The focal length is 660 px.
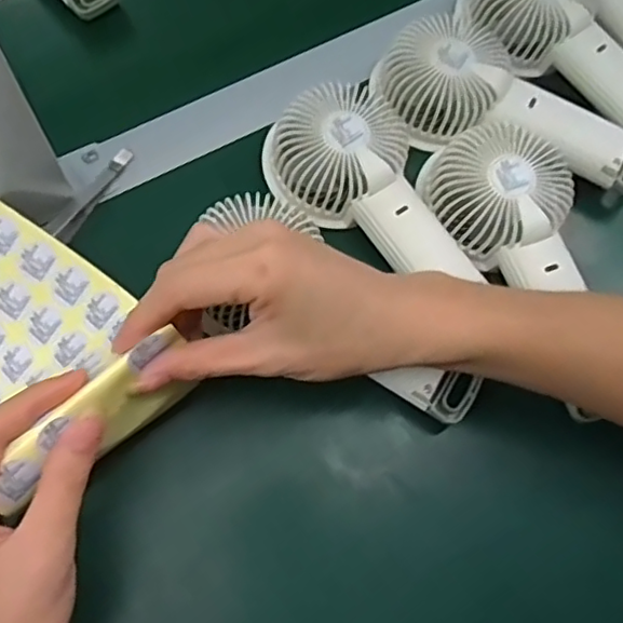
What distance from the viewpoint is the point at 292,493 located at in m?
0.384

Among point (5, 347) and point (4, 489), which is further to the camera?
point (5, 347)

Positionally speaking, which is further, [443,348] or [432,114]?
[432,114]

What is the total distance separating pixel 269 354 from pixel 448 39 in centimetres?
25.3

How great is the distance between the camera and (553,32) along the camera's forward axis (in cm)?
44.0

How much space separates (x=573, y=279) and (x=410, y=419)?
4.83 inches

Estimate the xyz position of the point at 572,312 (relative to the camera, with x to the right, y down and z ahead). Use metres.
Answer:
(0.129, 0.000, 0.339)

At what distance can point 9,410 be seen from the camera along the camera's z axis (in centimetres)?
27.5

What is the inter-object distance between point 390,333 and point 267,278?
0.221ft

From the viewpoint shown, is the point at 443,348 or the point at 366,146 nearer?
the point at 443,348

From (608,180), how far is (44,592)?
38.2 cm

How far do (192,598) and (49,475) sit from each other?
0.134 meters

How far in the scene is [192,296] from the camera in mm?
283

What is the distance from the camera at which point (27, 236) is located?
0.356 meters

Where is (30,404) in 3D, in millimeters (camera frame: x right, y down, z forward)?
(-123, 40, 280)

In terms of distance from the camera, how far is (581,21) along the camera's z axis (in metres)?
0.435

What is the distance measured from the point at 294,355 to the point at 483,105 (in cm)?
22.1

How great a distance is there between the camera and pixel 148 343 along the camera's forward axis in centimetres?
29.2

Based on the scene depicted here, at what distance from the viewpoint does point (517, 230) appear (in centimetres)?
38.6

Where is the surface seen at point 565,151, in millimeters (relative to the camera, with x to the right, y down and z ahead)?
(155, -99, 414)

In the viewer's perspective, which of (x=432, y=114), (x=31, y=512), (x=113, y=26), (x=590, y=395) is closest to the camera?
(x=31, y=512)

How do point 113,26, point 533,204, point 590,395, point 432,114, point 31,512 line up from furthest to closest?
1. point 113,26
2. point 432,114
3. point 533,204
4. point 590,395
5. point 31,512

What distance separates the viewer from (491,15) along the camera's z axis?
0.443 meters
